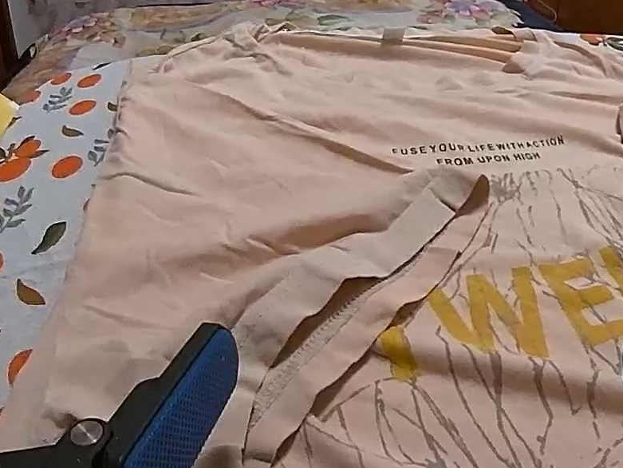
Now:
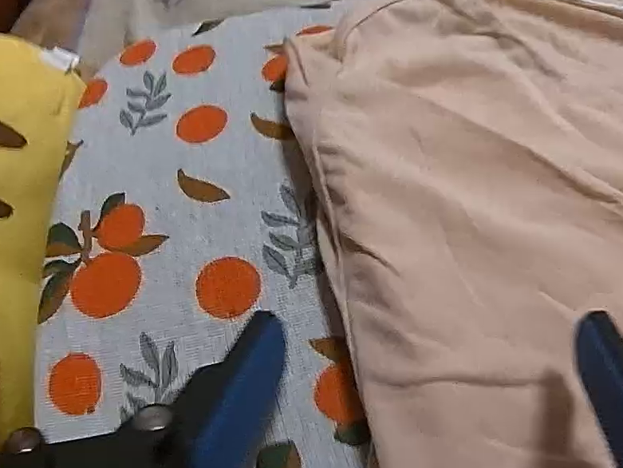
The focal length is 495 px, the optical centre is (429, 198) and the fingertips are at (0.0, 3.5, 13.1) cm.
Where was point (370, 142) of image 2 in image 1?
[147, 97]
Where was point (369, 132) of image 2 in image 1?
[149, 95]
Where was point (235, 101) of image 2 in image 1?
[103, 97]
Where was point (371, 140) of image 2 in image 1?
[148, 98]
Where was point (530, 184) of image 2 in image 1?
[229, 117]
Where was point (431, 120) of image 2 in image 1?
[187, 91]
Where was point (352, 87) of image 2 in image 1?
[151, 79]
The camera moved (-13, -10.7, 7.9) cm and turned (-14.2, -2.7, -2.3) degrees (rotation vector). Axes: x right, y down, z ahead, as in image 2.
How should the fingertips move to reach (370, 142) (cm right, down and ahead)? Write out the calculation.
In image 1: (147, 97)
Lens distortion: too large to triangulate
Depth ≈ 15.5 cm
Right of the camera = (x − centre x) × depth / focal length = (370 − 429) × 15.5 / 495 = -1.8 cm
Down from the camera = (y − centre y) × depth / focal length = (142 − 198) × 15.5 / 495 = -1.8 cm
Offset = (right, down, depth) − fingertips = (-1.8, -1.8, 15.5) − (0.0, 3.5, 13.1) = (-1.8, -5.3, 2.4) cm
Would the fingertips close on that exact spot? no
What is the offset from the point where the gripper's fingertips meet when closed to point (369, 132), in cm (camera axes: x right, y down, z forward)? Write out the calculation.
In image 1: (149, 95)
Lens distortion: too large to triangulate
Depth ≈ 15.9 cm
Right of the camera = (x − centre x) × depth / focal length = (369 − 429) × 15.9 / 495 = -1.9 cm
Down from the camera = (y − centre y) × depth / focal length = (132 − 198) × 15.9 / 495 = -2.1 cm
Offset = (right, down, depth) − fingertips = (-1.9, -2.1, 15.9) − (0.0, 3.5, 13.1) = (-1.9, -5.6, 2.8) cm
Would the fingertips close on that exact spot? no
